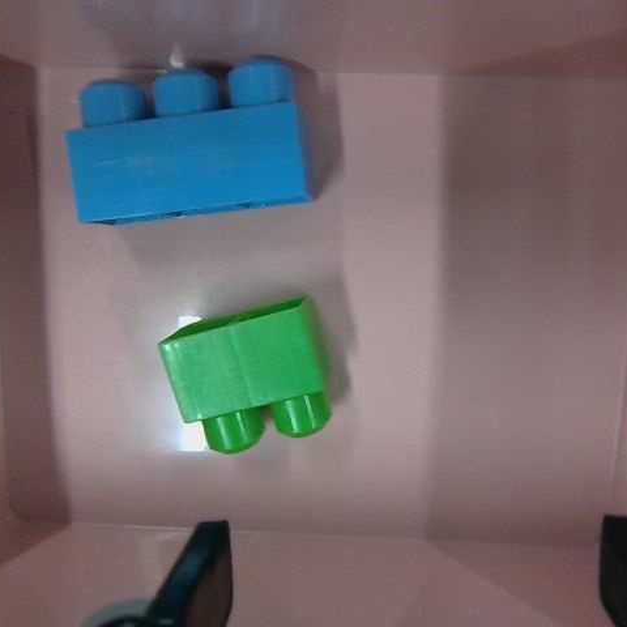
Tell me how long the block seen at (203, 157) is, end to end.
96 mm
How wide must the gripper open to fit around the block seen at (203, 157)?
57 mm
